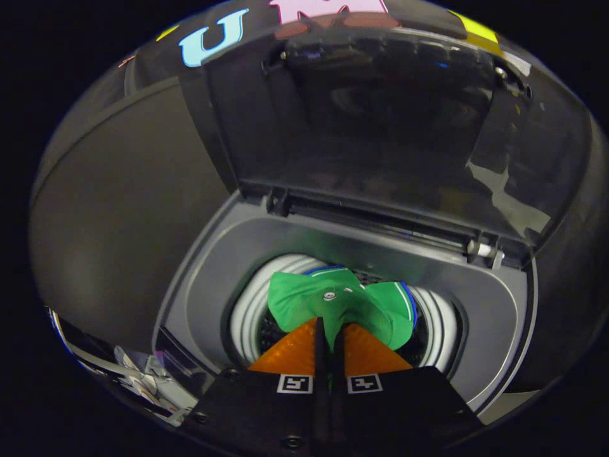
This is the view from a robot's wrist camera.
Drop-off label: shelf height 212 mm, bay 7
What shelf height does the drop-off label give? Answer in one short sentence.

The label gives a shelf height of 212 mm.

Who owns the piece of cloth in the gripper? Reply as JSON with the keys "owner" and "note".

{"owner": null, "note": "The photo doesn't show who owns the cloth, so I can't tell."}

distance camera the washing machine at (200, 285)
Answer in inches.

8.3 inches

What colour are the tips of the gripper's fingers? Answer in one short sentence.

The finger tips are orange.

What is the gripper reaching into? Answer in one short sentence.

It is reaching into the opening of what looks like a top-loading washing machine.

